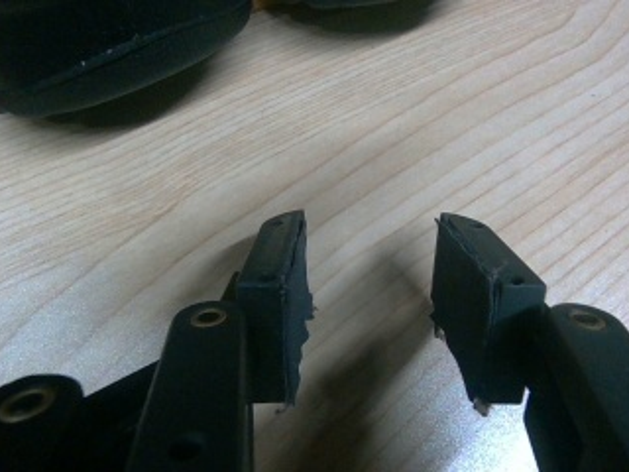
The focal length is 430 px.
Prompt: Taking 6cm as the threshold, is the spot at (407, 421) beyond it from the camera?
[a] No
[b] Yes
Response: [b] Yes

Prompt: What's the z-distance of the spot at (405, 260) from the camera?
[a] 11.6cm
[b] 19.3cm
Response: [a] 11.6cm

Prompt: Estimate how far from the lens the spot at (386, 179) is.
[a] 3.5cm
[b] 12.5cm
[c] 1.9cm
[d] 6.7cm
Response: [b] 12.5cm

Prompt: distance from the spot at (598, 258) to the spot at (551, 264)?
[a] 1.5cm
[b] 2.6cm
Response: [a] 1.5cm

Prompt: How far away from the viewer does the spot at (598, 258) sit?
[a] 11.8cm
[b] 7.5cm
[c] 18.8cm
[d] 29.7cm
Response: [a] 11.8cm

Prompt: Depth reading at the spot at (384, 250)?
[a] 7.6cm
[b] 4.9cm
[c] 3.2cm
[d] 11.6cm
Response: [d] 11.6cm

